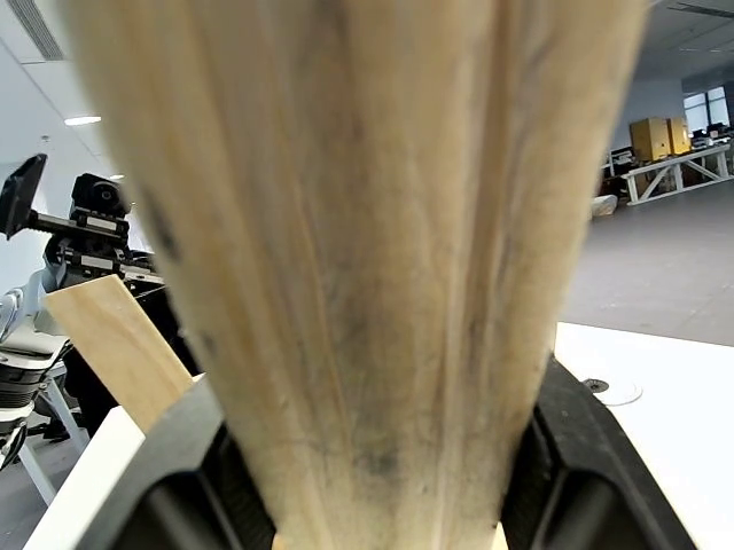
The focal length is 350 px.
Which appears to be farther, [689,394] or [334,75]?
[689,394]

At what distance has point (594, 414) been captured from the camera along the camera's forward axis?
0.062 m

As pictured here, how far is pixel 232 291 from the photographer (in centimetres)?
5.2

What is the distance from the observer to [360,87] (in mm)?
42

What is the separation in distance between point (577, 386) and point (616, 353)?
0.434m

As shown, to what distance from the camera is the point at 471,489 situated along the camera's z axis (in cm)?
6.4

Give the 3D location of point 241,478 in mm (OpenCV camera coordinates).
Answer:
(-25, 33, 63)

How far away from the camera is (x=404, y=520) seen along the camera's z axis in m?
0.067

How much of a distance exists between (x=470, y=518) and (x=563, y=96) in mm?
73

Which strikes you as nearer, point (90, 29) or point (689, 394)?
point (90, 29)

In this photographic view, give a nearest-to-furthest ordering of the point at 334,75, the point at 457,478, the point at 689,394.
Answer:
1. the point at 334,75
2. the point at 457,478
3. the point at 689,394

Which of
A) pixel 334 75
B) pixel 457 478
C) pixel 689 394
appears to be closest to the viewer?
pixel 334 75

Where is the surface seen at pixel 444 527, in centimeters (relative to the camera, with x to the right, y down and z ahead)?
(1.3, 4.7, 6.9)

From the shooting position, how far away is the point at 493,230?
0.050 metres

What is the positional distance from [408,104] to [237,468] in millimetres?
65

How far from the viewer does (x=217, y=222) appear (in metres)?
0.048

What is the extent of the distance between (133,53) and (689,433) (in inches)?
15.52

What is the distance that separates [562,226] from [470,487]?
0.048 m

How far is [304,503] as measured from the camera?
65 mm

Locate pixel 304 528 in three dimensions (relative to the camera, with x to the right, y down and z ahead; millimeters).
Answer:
(-15, 46, 68)

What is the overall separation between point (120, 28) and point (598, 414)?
0.298 ft

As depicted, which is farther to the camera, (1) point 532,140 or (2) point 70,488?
(2) point 70,488

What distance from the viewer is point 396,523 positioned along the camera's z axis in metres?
0.067
